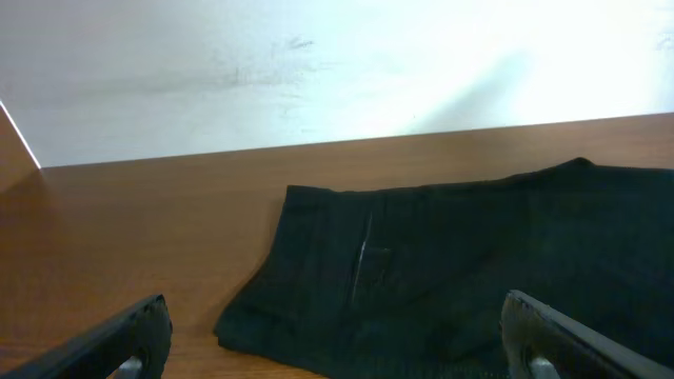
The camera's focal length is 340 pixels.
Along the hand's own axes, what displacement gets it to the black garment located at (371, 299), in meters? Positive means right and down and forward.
[+0.030, +0.156, +0.167]
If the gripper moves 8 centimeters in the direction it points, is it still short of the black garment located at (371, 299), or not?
Yes
